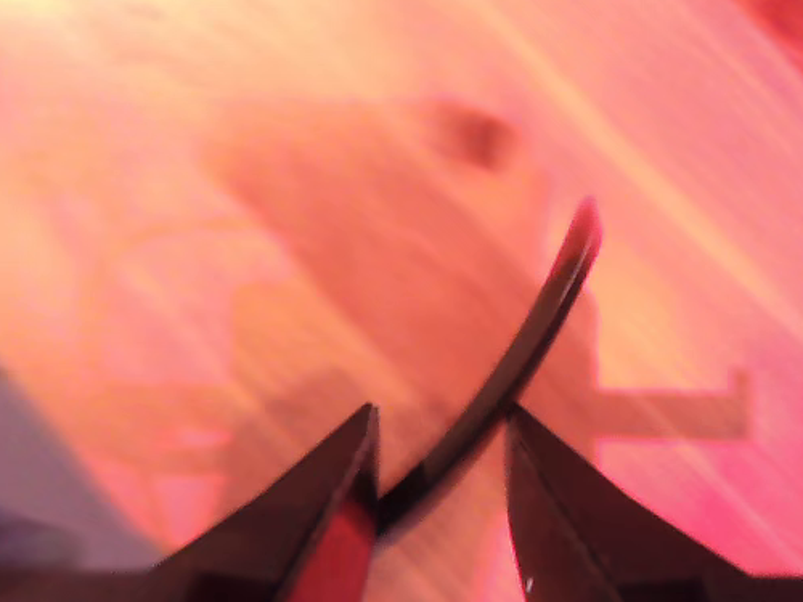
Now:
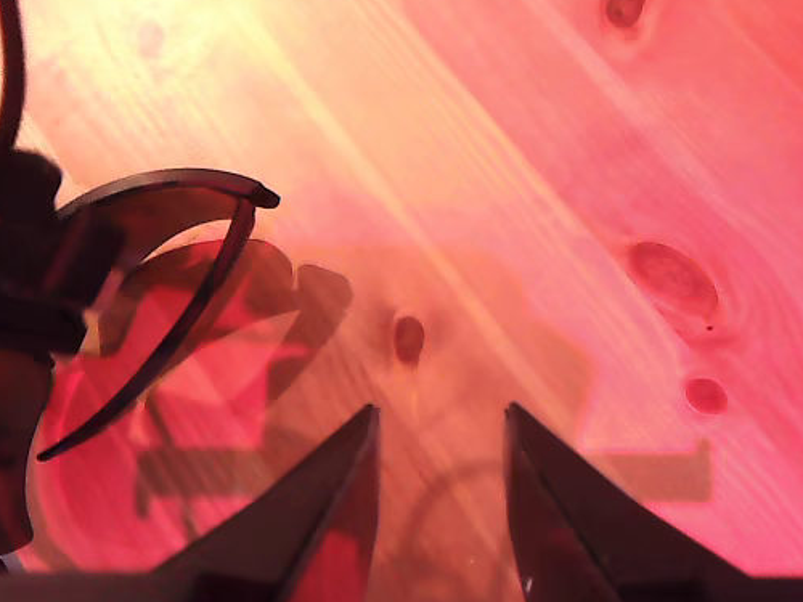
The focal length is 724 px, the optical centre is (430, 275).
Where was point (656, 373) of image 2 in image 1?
[796, 142]
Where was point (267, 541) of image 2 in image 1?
on the gripper
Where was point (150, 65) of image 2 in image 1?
out of view
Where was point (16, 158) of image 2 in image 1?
moved
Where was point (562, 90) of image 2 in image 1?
out of view
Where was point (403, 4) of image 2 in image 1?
out of view
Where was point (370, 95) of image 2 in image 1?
out of view
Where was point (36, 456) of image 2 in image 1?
hidden
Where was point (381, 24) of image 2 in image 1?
out of view
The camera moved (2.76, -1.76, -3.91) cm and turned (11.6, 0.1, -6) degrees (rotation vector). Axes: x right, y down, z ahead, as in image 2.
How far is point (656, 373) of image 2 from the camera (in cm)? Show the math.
Same point in image 1: (796, 142)
Lens distortion: small
Corrected for the turn = (796, 142) rotated by (-11.6, -0.1, 6) degrees = (795, 328)
Parallax in x = 795 - 656 = 139 px
Pixels from centre = 795 - 430 = 365 px
Depth = (focal length * move right - pixels from centre * move ahead) / parallax = (724 * 2.76 - 365 * (-3.91)) / 139 = (1998.24 - (-1427.15)) / 139 = 3425.39 / 139 = 24.6 cm
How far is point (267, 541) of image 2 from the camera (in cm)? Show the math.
Same point in image 1: it moves with the camera, so can't triangulate
Estimated depth ~ 8.4 cm
